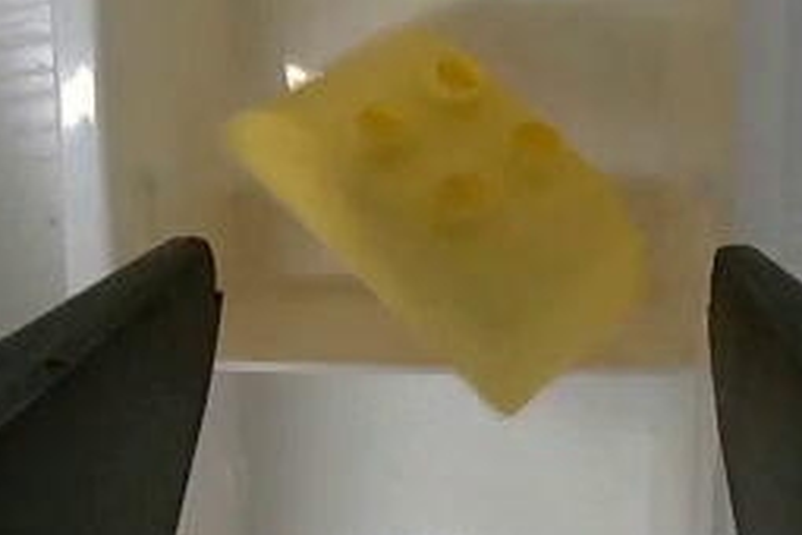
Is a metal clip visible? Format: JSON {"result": false}
